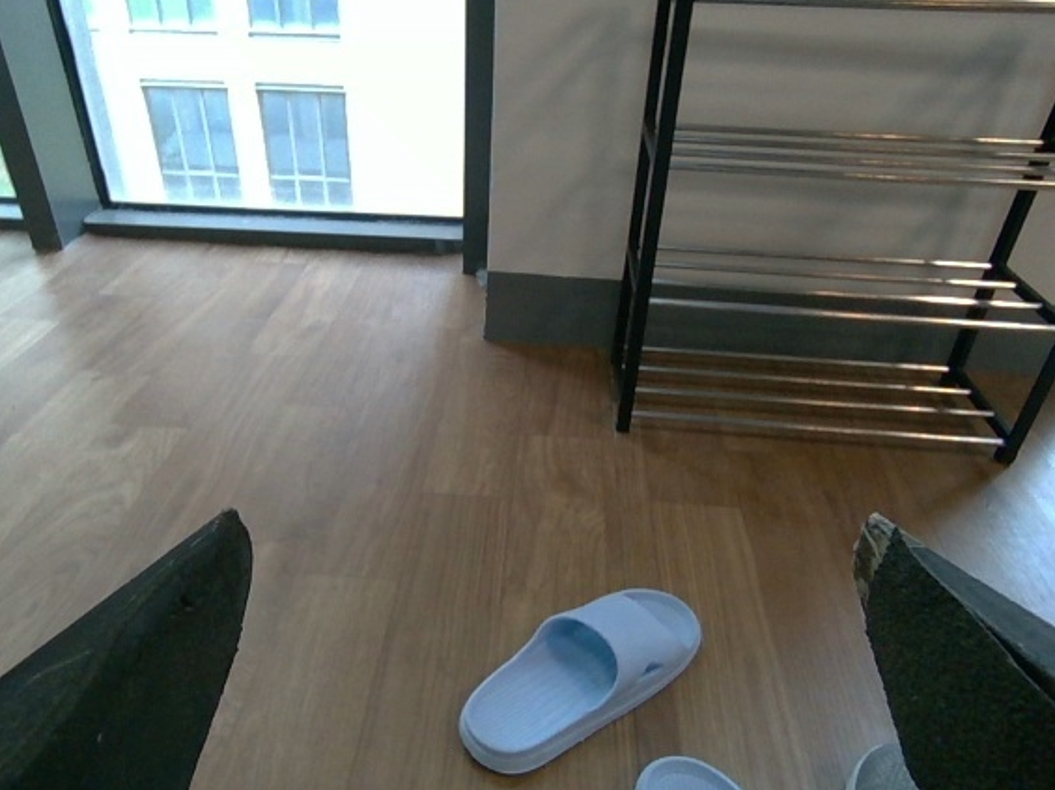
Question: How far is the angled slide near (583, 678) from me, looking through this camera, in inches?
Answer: 25.0 in or so.

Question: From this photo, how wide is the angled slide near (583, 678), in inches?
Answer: Somewhere near 3.8 in.

